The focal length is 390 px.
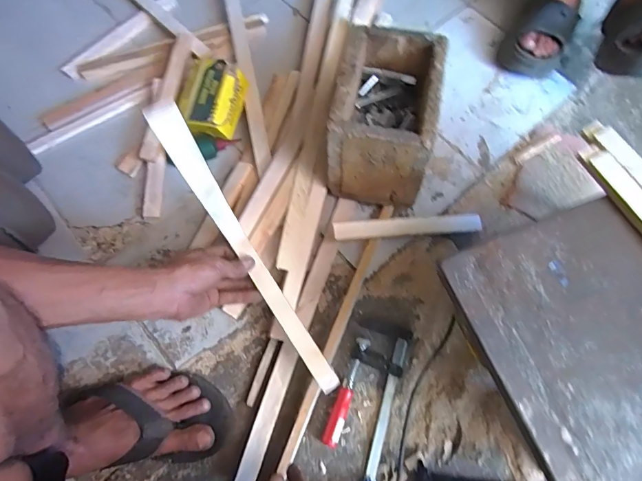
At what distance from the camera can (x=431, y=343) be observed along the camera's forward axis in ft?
1.937

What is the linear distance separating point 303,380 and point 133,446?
229 mm

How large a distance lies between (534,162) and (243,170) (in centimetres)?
52.1

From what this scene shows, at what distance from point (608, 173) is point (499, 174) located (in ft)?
0.955

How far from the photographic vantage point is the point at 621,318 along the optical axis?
367 millimetres

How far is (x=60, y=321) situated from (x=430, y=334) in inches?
18.81

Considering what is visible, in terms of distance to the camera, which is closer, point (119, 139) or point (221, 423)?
point (221, 423)

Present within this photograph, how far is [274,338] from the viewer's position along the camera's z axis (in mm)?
567

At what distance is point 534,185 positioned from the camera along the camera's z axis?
698 mm

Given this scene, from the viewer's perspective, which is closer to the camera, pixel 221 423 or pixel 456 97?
pixel 221 423

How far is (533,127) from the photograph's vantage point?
28.69 inches

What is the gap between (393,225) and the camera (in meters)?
0.617

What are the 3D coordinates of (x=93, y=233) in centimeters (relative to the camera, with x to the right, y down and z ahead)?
(-36.2, -1.0, 62.3)

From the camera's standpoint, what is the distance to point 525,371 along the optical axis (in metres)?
0.350

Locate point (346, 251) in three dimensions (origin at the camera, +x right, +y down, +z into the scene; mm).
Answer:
(41, 18, 624)

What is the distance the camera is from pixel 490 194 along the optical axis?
2.273 feet

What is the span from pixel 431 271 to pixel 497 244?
0.764 ft

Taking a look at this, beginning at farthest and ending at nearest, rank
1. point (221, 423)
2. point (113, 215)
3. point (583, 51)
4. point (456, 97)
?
point (583, 51) > point (456, 97) > point (113, 215) > point (221, 423)

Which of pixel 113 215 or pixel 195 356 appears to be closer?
pixel 195 356

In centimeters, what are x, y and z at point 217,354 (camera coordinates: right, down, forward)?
(-15.3, 16.8, 57.5)

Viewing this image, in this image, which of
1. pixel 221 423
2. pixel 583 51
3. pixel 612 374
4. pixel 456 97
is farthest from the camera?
pixel 583 51

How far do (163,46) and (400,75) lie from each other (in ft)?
1.495

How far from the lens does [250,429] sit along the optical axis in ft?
1.735
